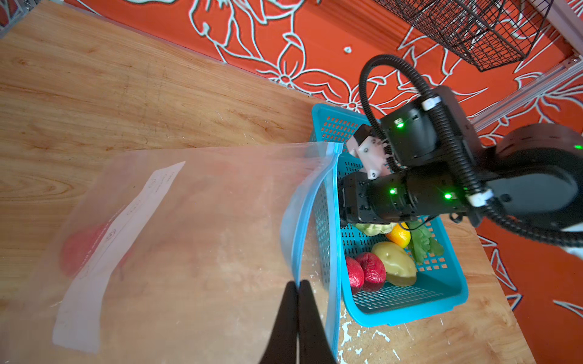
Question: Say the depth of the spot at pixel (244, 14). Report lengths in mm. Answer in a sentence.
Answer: Looking through the camera, the spot at pixel (244, 14) is about 444 mm away.

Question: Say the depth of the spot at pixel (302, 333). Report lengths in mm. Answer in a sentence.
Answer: Looking through the camera, the spot at pixel (302, 333) is about 66 mm away.

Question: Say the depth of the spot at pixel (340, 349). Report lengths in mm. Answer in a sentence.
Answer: Looking through the camera, the spot at pixel (340, 349) is about 324 mm away.

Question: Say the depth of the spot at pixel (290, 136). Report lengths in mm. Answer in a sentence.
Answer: Looking through the camera, the spot at pixel (290, 136) is about 484 mm away.

